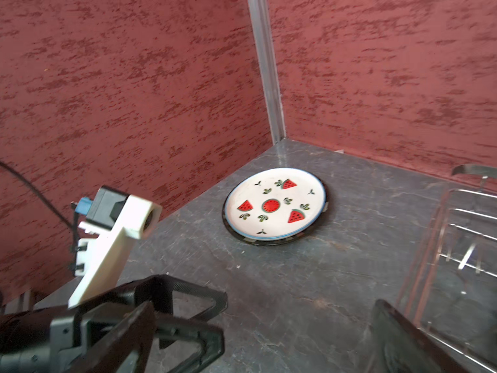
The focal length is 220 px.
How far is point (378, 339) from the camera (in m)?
0.085
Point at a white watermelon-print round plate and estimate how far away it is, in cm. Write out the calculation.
Position in the image: (277, 202)
Endpoints: (223, 212), (326, 200)
Apparent size = sqrt((326 - 223)**2 + (212 - 200)**2) = 104 px
Real size ~ 20.4 cm
Depth = focal length * real size / apparent size = 220 * 20.4 / 104 = 43.2 cm
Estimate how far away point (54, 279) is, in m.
0.474
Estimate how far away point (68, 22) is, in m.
0.374
